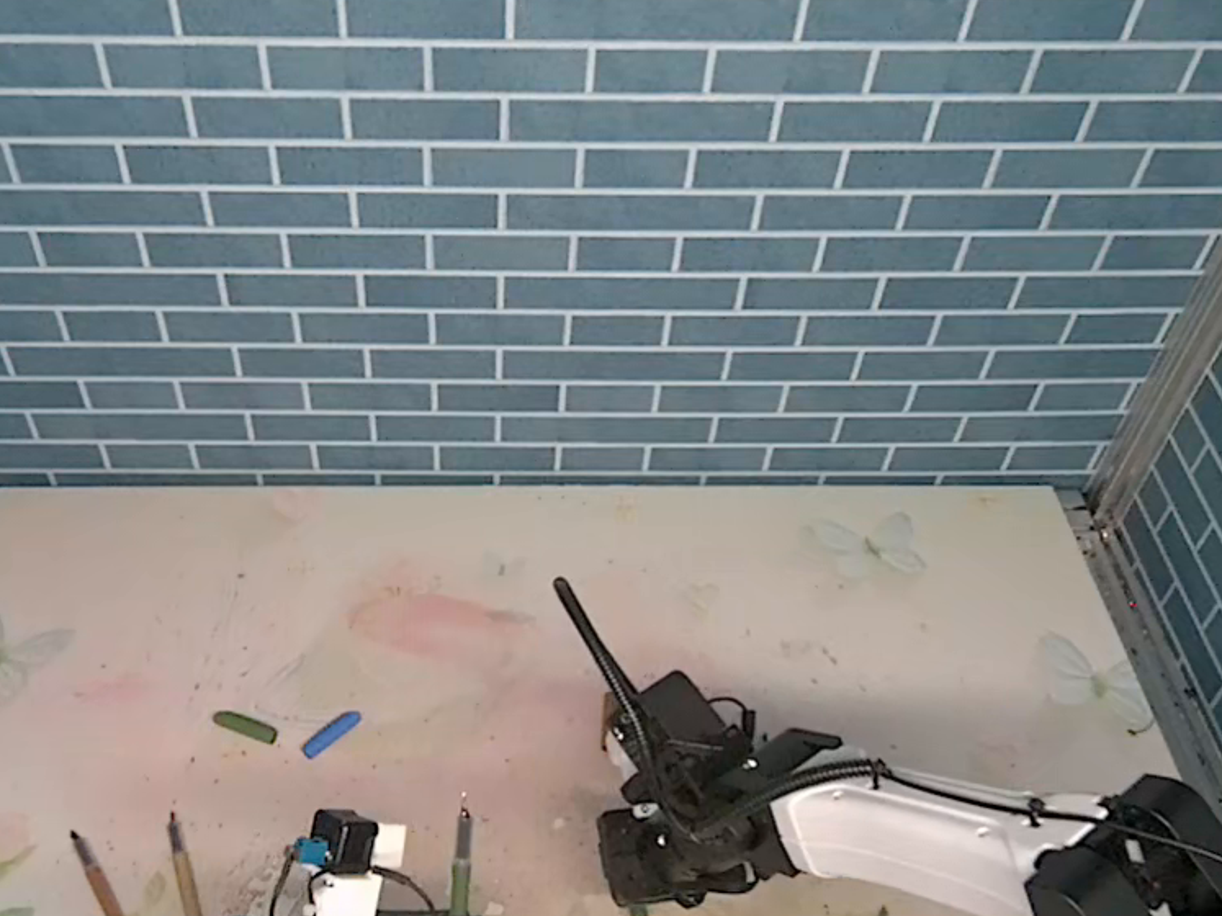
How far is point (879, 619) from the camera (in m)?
1.15
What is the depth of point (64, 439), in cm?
121.8
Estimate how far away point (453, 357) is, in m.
1.14
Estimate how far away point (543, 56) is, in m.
0.92
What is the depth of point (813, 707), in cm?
108.9
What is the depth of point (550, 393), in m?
1.18
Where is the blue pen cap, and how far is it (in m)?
(337, 728), 1.051 m
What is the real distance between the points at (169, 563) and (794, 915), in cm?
67.6
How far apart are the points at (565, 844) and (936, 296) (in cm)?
59.2
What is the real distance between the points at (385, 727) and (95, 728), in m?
0.26
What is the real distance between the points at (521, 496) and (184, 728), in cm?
41.4
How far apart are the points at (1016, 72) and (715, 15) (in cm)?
24.5
